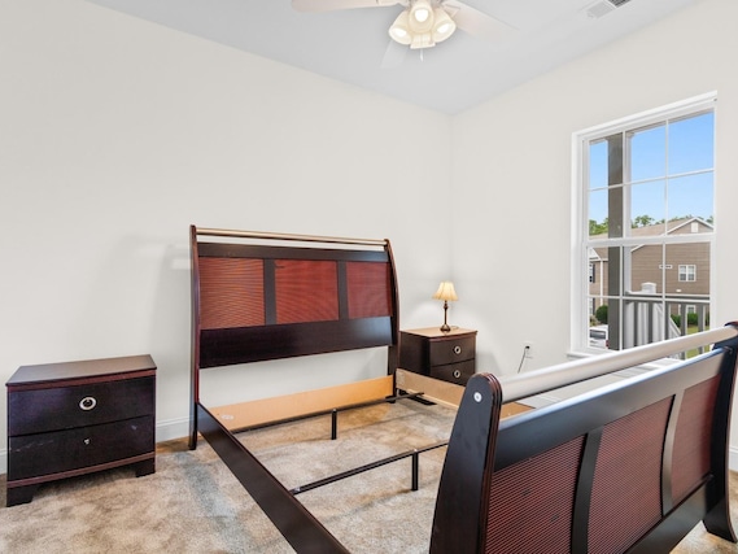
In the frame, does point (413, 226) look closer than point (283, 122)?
No

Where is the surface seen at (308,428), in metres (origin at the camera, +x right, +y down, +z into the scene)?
(-0.43, 1.08, 2.94)

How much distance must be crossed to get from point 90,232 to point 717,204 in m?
3.78

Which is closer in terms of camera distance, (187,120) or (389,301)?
(187,120)

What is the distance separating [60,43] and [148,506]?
266 centimetres

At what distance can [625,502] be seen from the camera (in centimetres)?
125

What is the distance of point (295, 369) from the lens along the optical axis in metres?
3.31

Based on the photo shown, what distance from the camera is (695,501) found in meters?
1.56

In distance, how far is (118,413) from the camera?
2254 mm

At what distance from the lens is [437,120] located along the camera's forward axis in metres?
4.19

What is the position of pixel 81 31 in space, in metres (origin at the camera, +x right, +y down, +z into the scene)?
(-1.75, -1.49, 2.55)

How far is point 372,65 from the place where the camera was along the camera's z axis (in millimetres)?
3238

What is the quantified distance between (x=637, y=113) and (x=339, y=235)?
235cm

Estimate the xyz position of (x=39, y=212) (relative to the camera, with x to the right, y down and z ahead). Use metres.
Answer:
(-1.92, -0.38, 2.45)

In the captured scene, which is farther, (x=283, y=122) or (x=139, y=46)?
(x=283, y=122)

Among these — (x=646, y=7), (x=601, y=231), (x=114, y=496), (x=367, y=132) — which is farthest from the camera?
(x=367, y=132)

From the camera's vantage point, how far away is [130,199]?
2.71 m

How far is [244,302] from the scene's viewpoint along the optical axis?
2.80m

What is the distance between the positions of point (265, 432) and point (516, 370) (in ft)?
7.13

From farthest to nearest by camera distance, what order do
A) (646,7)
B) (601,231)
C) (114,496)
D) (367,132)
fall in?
(367,132)
(601,231)
(646,7)
(114,496)

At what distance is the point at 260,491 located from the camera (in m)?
1.64

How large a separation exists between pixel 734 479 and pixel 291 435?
2.58 m

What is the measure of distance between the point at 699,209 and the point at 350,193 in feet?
8.20
